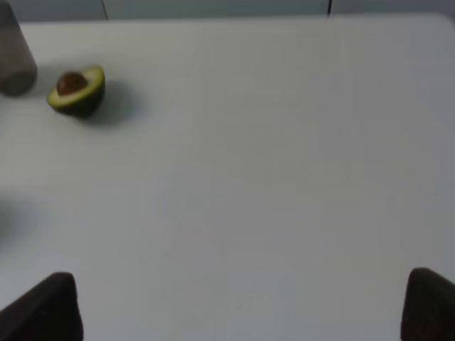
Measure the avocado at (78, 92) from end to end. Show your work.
Physical span: about 6.5 cm
Edges: (64, 114), (96, 66)
Span in the image = sqrt((96 - 64)^2 + (114 - 66)^2) = 58 px
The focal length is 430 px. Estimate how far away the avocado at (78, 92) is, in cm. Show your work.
Depth = focal length * physical span / span in the image = 430 * 6.5 / 58 = 48.2 cm
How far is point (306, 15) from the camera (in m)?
0.629
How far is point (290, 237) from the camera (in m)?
0.388
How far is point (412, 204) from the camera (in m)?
0.403
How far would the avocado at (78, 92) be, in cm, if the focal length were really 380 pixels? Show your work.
Depth = focal length * physical span / span in the image = 380 * 6.5 / 58 = 42.6 cm
